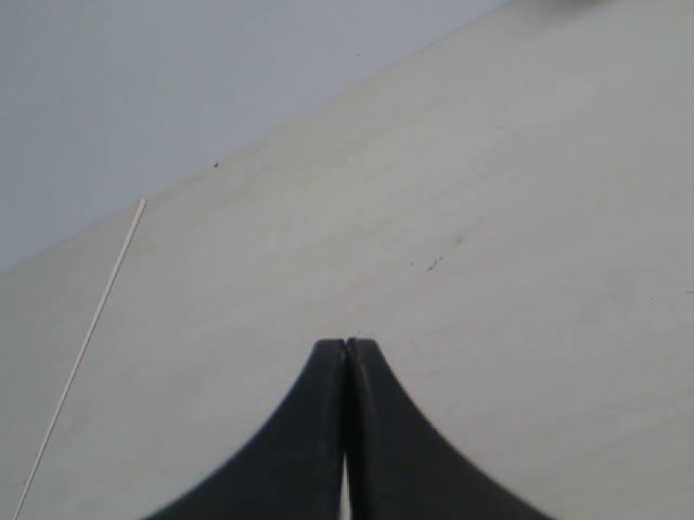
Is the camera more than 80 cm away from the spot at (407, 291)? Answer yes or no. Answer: No.
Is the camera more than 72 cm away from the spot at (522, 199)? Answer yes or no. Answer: No.
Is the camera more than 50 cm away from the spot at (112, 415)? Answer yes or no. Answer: No.
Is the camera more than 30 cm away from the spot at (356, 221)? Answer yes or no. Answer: Yes.
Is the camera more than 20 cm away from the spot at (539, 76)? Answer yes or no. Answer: Yes.
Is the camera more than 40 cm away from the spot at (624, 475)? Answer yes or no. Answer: No.
